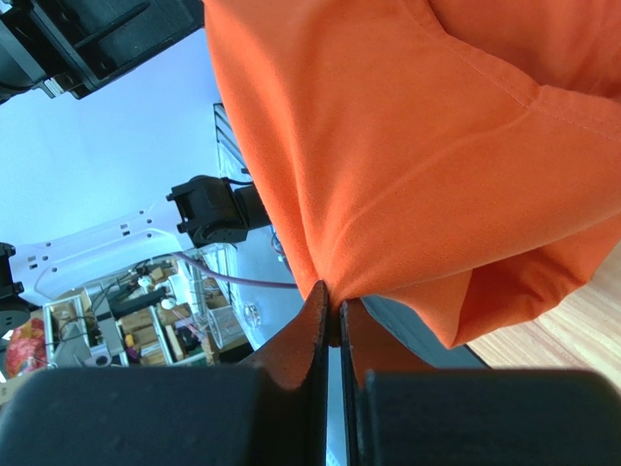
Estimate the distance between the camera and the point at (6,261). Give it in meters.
approx. 0.51 meters
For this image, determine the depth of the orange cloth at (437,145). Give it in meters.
approx. 0.16 meters
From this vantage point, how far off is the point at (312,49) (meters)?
approx. 0.19 meters
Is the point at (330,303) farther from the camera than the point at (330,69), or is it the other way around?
the point at (330,69)
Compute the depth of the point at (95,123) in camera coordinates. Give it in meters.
approx. 0.78 meters
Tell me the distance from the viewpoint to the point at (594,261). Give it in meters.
approx. 0.22 meters
